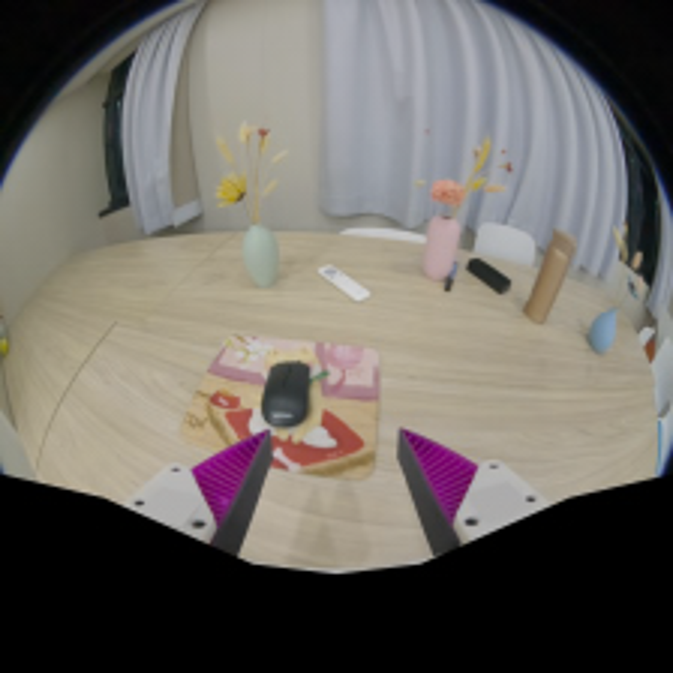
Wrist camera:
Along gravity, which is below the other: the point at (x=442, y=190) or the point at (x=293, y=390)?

The point at (x=293, y=390) is lower.

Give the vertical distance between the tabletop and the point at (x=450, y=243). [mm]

It's 102 mm up.

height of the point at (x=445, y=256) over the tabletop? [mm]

Its height is 69 mm.

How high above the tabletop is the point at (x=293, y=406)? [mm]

It's 34 mm up.

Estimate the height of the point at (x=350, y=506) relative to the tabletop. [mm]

Its height is 0 mm.

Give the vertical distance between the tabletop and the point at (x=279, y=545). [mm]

Its height is 0 mm.

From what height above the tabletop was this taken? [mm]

The camera is at 298 mm.

